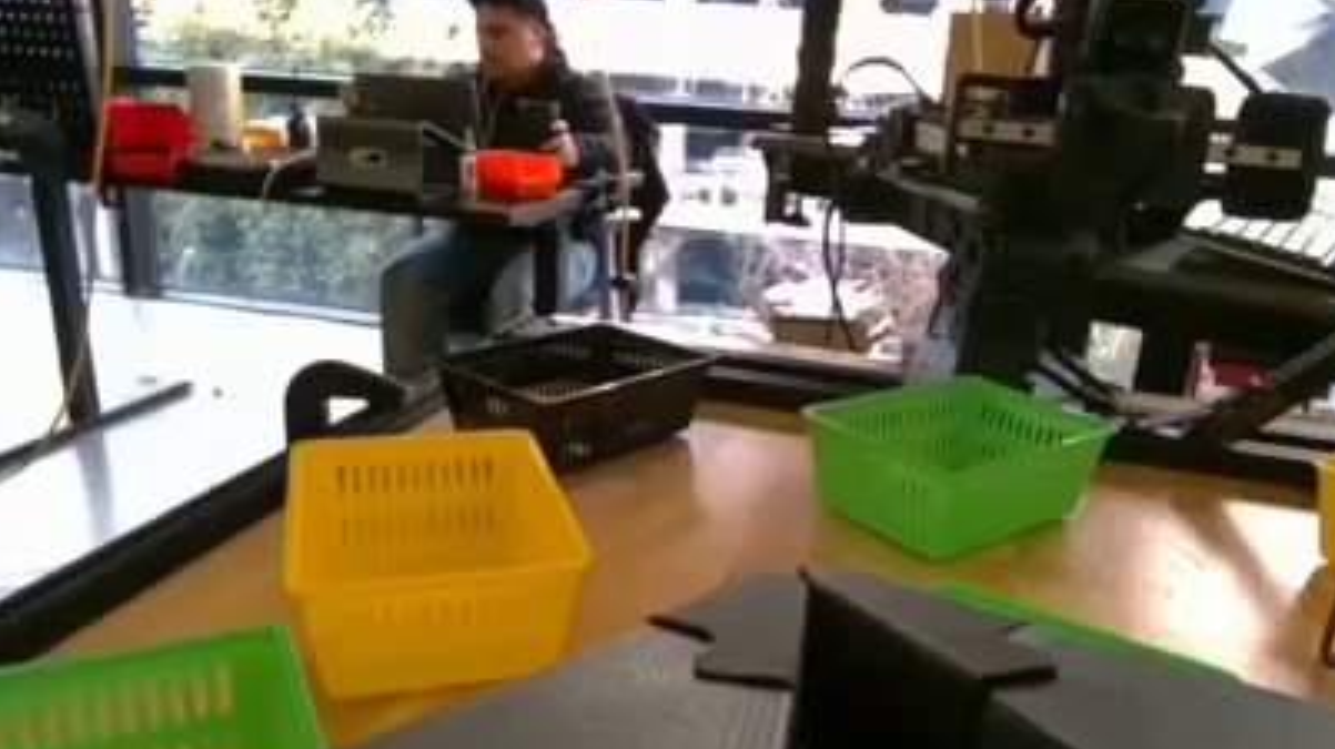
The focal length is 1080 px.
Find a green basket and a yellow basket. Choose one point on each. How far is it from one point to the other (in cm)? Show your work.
Green basket: pixel (1003, 481), depth ≈ 58.5 cm
Yellow basket: pixel (434, 544), depth ≈ 54.7 cm
Gap across the image ≈ 30.1 cm
Depth gap = 58.5 - 54.7 = 3.8 cm
Total distance = √(gap across the image² + depth gap²) = √(30.1² + 3.8²) = 30.3 cm
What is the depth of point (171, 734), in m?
0.35
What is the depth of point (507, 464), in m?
0.57
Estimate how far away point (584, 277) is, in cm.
219.7
